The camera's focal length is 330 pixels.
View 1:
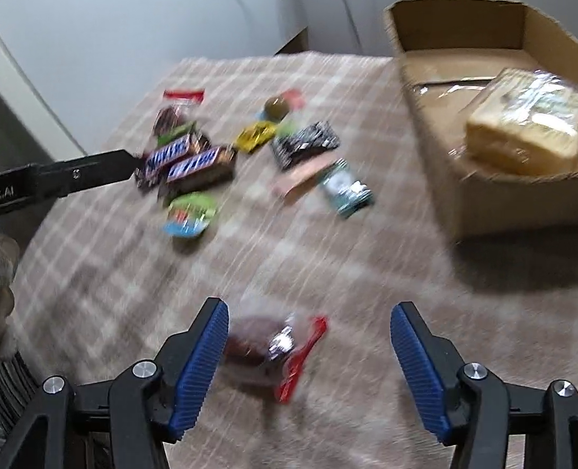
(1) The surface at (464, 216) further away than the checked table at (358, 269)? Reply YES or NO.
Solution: NO.
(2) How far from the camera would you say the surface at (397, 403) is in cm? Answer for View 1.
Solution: Around 13.7 cm.
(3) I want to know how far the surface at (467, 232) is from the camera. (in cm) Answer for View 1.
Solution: Its depth is about 15.5 cm.
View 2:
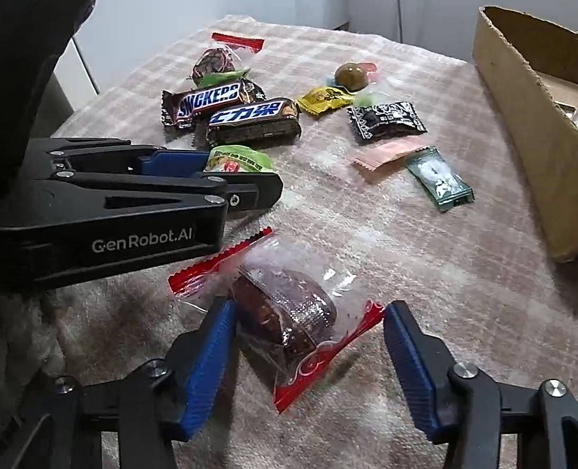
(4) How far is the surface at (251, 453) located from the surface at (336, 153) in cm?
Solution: 16.9 cm or so.
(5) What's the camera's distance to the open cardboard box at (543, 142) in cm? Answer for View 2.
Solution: Close to 13.2 cm.
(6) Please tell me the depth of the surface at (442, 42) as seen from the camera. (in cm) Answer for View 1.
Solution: That's 27.8 cm.
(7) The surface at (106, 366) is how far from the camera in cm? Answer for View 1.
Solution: I'd estimate 19.7 cm.
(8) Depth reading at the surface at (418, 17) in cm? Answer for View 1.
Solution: Close to 26.2 cm.
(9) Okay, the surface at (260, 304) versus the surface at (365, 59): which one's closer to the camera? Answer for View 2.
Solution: Going with the surface at (260, 304).
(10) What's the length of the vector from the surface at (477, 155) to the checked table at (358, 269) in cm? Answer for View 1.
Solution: About 11.1 cm, straight-line.
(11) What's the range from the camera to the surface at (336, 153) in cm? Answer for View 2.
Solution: 19.6 cm.
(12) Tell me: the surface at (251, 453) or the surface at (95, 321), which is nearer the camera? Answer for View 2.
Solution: The surface at (251, 453) is closer to the camera.
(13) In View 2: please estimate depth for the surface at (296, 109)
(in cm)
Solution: 22.6 cm from the camera.
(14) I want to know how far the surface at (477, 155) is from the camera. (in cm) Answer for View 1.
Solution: About 18.7 cm.
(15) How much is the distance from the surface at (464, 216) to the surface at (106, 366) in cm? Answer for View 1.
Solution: Straight line: 24.9 cm.
